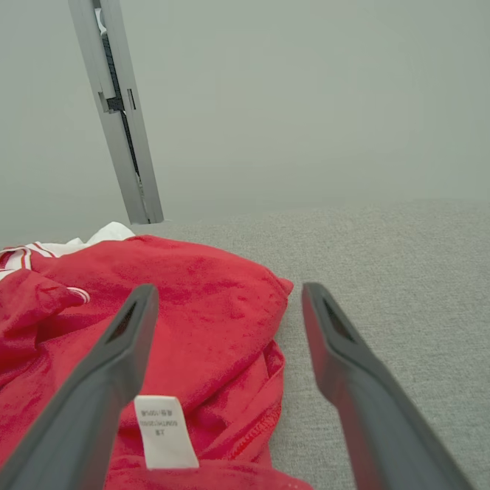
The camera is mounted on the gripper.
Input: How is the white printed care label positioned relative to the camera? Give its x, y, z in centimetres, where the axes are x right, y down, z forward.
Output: -2.0, 7.9, 15.5
